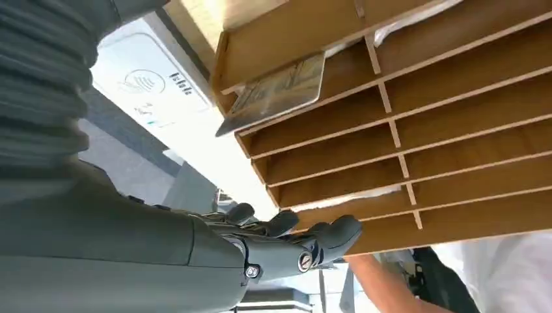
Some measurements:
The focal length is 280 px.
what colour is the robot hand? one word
Black
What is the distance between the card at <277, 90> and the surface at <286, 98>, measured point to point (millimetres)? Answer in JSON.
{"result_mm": 15}
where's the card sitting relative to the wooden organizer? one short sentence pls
It's at the edge of the wooden organizer, partly in one of its compartments.
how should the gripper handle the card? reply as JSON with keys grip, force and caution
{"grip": "pinch the flat faces near the exposed edge", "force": "light", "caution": "slide it out straight and don't bend it"}
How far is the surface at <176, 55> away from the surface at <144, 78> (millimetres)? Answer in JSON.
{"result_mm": 37}
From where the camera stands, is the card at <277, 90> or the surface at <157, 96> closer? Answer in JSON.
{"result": "card at <277, 90>"}
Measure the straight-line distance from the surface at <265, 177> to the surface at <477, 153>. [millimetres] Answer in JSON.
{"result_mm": 147}
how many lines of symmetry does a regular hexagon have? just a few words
Six lines of symmetry
